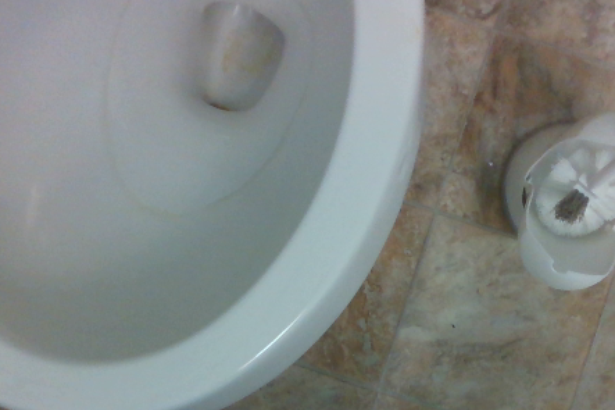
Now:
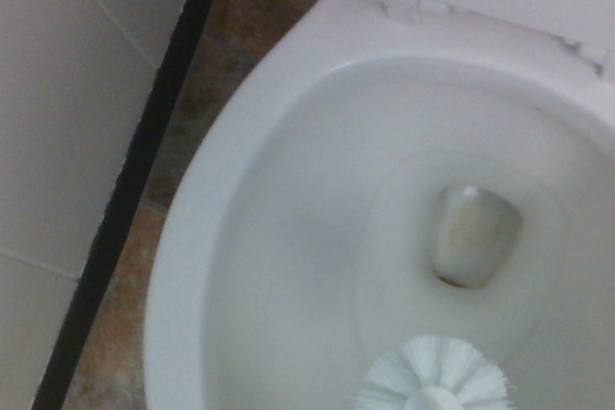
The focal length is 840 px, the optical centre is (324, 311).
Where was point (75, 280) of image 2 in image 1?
out of view
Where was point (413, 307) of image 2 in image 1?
[171, 123]
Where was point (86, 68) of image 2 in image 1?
out of view
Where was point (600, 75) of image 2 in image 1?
out of view
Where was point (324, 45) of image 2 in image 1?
out of view
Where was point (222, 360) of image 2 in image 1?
out of view
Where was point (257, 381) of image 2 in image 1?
out of view
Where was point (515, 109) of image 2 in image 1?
out of view
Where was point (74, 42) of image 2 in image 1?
out of view
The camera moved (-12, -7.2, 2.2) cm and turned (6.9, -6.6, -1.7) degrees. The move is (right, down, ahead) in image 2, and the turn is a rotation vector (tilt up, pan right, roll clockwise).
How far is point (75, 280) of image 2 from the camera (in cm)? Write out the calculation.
In image 1: out of view, so can't triangulate
Depth ≈ 82.9 cm
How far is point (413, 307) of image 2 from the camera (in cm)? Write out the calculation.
In image 1: (171, 123)
Lens distortion: small
Without the rotation = (171, 123) rotated by (-6.9, 6.6, 1.7) degrees = (275, 226)
Shift in x = 275 - 413 = -138 px
Pixels from centre = 275 - 324 = -49 px
Depth = (focal length * move right - pixels from centre * move ahead) / shift = (840 * (-12) - (-49) * 2.2) / (-138) = (-10080 - (-107.8)) / (-138) = -9972.2 / (-138) = 72.3 cm
